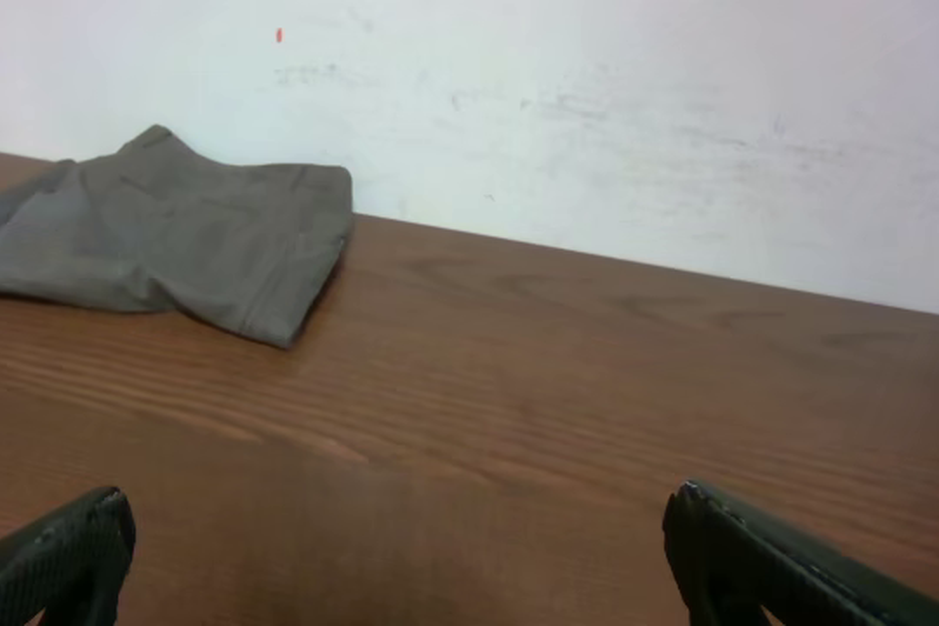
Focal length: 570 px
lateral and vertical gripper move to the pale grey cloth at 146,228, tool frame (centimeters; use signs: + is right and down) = -20.9, 6.8
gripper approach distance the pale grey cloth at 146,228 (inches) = 14.8
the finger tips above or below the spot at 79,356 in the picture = below
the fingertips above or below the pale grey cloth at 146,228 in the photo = below
